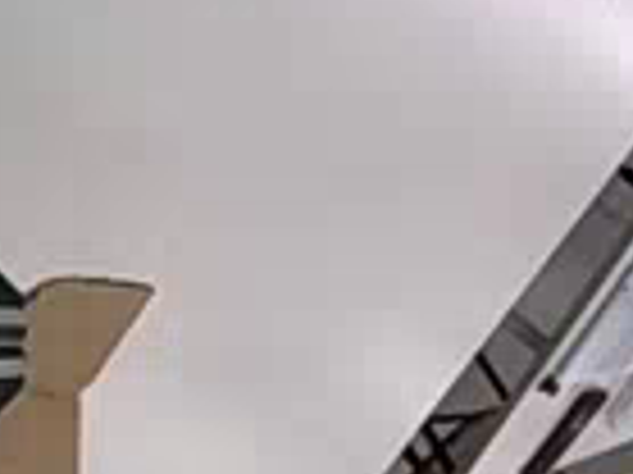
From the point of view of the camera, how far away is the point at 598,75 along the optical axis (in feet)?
1.567

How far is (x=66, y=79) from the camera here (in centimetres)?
29.9

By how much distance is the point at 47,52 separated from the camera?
0.951ft

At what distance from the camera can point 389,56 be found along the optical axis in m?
0.379

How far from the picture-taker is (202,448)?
0.475m

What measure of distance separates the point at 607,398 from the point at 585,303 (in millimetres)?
345

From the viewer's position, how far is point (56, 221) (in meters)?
0.330

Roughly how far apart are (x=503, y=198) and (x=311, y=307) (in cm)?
11.8

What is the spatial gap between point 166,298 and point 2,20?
5.51 inches

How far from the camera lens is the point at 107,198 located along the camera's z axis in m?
0.338

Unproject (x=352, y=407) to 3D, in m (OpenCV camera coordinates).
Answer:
(0.021, 0.095, 0.541)

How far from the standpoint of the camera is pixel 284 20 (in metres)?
0.335

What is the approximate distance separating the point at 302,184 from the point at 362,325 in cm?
12.1

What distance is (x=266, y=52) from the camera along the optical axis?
13.37 inches

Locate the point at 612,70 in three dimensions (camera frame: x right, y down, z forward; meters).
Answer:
(0.146, -0.082, 0.483)

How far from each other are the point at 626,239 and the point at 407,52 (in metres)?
0.683

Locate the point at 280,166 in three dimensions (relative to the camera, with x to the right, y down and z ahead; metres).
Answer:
(-0.013, -0.026, 0.381)
